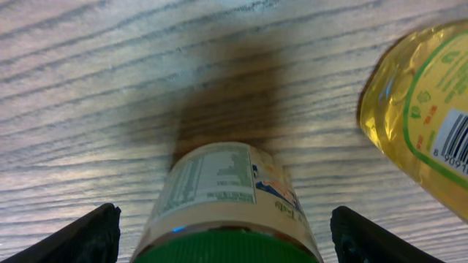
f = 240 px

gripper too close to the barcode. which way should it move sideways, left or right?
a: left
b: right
a
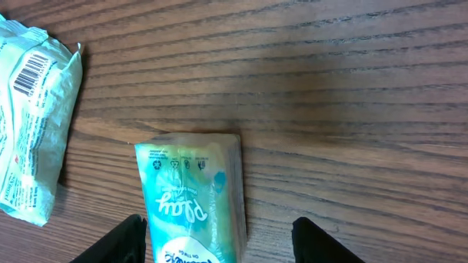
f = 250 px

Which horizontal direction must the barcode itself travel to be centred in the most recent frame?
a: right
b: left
a
